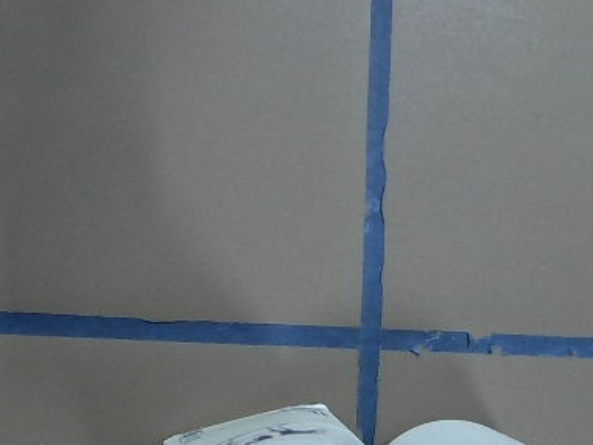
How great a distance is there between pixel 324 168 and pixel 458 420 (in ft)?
0.427

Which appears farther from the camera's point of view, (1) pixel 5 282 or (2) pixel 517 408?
(2) pixel 517 408

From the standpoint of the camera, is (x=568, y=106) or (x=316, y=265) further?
(x=568, y=106)

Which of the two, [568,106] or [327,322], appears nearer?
[327,322]

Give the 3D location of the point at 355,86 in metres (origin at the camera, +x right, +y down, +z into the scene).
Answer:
(0.027, -0.062, 0.338)

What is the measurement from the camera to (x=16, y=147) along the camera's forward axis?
1.018 feet

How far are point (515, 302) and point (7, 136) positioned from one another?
24.2 cm

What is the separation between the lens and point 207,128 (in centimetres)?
32.5

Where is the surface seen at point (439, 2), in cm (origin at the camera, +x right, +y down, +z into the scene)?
(6.6, -10.2, 34.8)

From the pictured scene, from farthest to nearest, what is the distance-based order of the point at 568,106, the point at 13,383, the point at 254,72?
the point at 568,106 > the point at 254,72 > the point at 13,383

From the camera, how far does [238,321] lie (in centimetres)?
32.1

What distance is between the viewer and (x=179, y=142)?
1.059 feet

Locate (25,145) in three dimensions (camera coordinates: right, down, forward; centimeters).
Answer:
(-11.7, -3.3, 31.1)

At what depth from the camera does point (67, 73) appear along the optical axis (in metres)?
0.316

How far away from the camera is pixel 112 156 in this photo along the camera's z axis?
31.7 centimetres

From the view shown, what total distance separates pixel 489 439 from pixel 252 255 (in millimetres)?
126

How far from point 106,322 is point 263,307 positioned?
7.0 cm

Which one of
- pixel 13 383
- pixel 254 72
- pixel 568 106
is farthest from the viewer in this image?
pixel 568 106

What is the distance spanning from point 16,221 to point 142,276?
58 millimetres

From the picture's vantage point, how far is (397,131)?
34.0 cm

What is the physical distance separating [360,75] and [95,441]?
202 millimetres

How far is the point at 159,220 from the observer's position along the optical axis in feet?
1.045

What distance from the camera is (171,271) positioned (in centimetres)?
31.8
